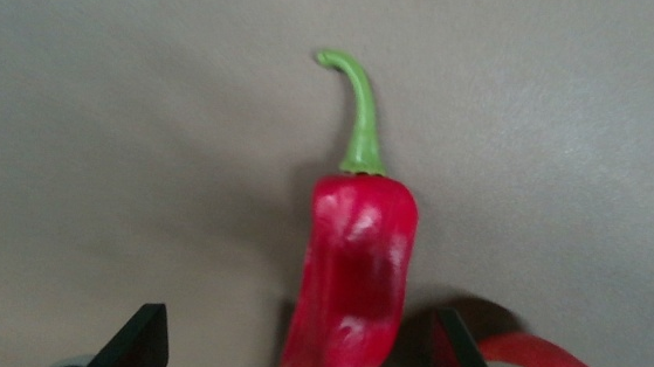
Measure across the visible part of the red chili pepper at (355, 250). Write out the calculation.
Physical span ≈ 3.6 cm
Endpoints: (309, 244), (409, 257)
Span in pixels = √((409 − 309)² + (257 − 244)²) = 101 px
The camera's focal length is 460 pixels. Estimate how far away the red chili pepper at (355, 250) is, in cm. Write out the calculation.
Depth = focal length × physical span ÷ span in pixels = 460 × 3.6 ÷ 101 = 16.4 cm
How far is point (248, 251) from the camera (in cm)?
19.3
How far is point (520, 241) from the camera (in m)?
0.189
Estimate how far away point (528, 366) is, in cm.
16.4
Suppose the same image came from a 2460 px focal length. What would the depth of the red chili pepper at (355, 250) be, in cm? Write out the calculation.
Depth = focal length × physical span ÷ span in pixels = 2460 × 3.6 ÷ 101 = 87.7 cm
